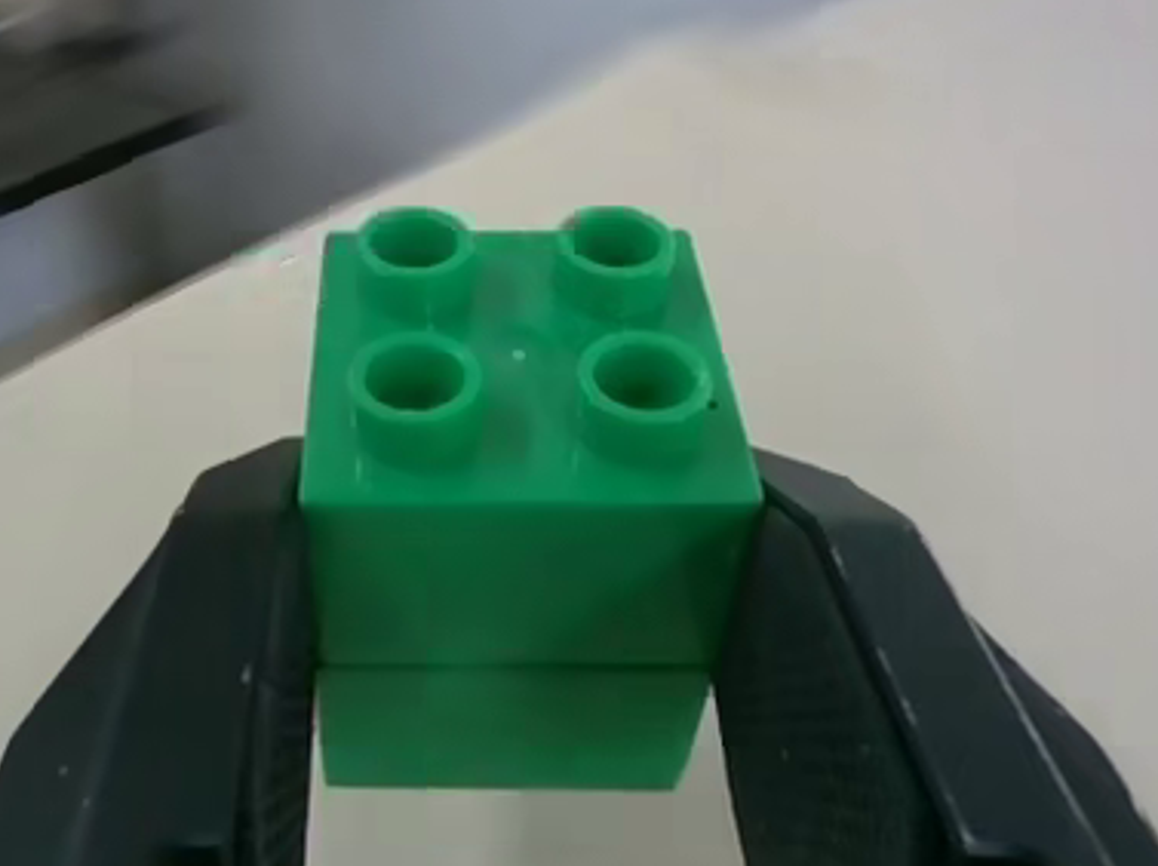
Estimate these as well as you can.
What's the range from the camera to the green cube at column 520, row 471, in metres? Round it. 0.08m.
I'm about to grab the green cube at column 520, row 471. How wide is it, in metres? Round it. 0.03m.
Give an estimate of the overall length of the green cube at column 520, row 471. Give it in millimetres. 47mm.
